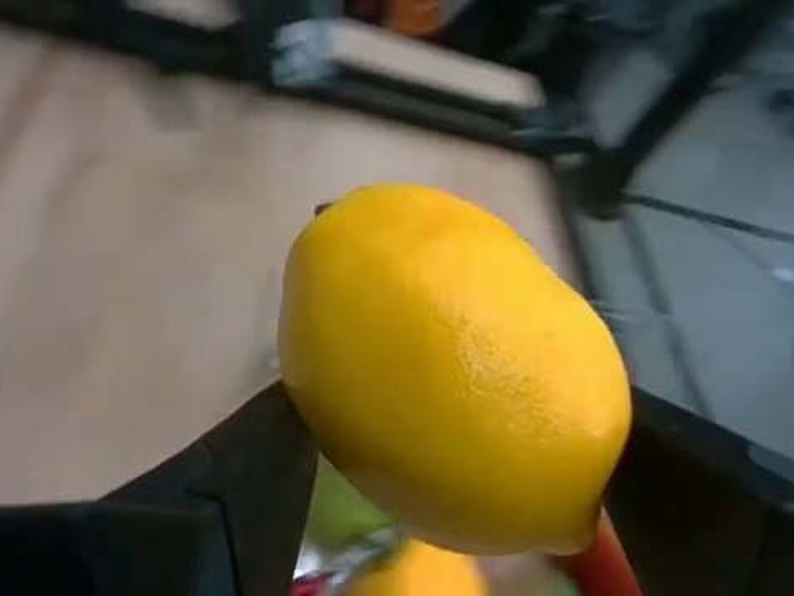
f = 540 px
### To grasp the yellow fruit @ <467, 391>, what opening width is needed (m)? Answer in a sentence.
A grasp on the yellow fruit @ <467, 391> requires a jaw opening of about 0.048 m.

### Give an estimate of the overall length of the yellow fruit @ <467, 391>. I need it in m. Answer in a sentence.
From one end to the other, the yellow fruit @ <467, 391> is roughly 0.068 m.

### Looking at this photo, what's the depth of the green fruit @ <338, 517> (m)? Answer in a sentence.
The depth of the green fruit @ <338, 517> is 0.320 m.

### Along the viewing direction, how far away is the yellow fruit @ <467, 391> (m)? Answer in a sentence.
From the lens, the yellow fruit @ <467, 391> is about 0.079 m away.

